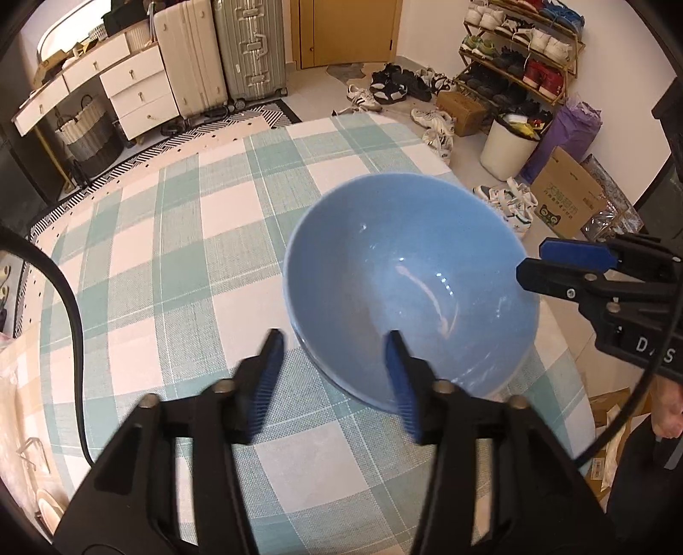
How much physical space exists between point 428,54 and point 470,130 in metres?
0.920

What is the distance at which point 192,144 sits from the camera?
1002mm

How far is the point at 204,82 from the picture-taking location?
94.5 centimetres

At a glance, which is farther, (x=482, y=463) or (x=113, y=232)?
(x=113, y=232)

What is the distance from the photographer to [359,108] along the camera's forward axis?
3.545 ft

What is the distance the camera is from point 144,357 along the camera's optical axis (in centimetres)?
20.3

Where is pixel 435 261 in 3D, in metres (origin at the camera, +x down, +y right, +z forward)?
(-0.006, 0.085, 0.211)

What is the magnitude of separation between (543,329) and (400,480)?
0.744 feet

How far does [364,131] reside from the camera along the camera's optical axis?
1.223 ft

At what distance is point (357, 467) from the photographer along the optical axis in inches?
6.58

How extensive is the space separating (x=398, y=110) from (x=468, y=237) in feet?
4.204

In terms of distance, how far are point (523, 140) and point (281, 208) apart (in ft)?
3.541

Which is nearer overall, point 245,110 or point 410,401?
point 410,401

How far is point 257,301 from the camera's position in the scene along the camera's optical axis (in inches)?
9.27

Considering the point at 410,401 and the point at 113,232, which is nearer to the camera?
the point at 410,401

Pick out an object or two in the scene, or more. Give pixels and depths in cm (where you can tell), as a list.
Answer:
- white bin (508, 145): 84.4 cm
- checked tablecloth (178, 265): 25.3 cm
- blue bowl (410, 290): 21.2 cm
- shoe rack (521, 56)

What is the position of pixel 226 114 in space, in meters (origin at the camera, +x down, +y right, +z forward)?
(-0.797, -0.561, 1.116)

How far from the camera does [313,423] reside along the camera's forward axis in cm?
18.5
